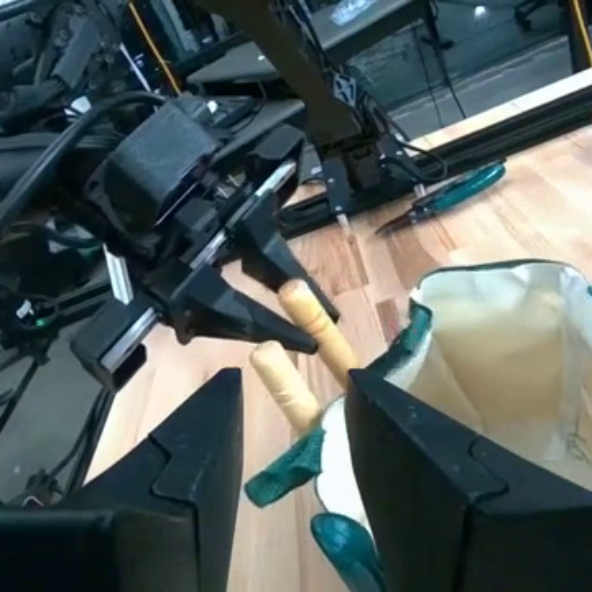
[request] What's the along-axis gap between the gripper tips and the wooden handle near (x=305, y=311)? (in cm)
[reply] 17.0
[request] The gripper must shift which way to line up with the wooden handle near (x=305, y=311), left or right?
[reply] right
